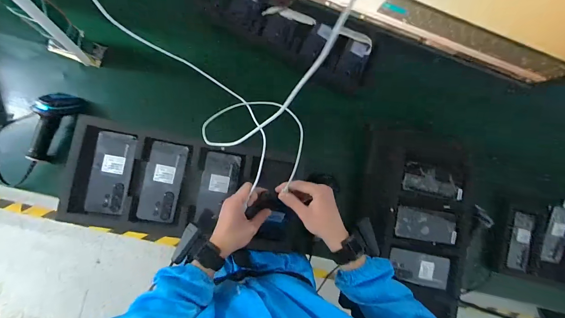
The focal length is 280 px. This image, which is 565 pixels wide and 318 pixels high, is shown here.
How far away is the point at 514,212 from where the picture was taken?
29.77 inches

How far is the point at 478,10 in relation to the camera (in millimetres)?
472

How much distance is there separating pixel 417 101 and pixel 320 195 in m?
0.392

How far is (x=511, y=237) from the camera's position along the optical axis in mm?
753

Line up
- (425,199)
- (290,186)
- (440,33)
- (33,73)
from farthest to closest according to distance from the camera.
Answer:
(33,73)
(425,199)
(290,186)
(440,33)

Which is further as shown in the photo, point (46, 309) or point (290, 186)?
point (46, 309)

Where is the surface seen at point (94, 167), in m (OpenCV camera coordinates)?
(-0.388, 0.017, 0.564)

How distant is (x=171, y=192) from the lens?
0.589m

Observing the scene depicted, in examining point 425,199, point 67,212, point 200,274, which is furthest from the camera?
point 425,199

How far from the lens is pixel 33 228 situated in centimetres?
125.2

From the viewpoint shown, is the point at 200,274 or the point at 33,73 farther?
the point at 33,73

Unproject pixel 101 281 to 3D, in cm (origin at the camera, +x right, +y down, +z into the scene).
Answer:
(-85.2, 57.4, 128.2)

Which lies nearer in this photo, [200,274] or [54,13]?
[200,274]

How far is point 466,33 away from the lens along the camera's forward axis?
28.8cm

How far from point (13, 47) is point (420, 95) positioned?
1054 millimetres

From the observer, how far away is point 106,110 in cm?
73.4

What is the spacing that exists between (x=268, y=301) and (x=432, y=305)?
47.2 centimetres

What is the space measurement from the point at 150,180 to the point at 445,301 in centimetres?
71.8

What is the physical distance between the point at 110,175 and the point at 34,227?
1.076 meters

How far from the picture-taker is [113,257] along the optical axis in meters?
1.293

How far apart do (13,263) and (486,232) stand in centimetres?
186.9

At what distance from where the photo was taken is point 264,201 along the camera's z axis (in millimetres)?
581

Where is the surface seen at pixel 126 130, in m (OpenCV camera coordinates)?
(-0.328, -0.060, 0.576)
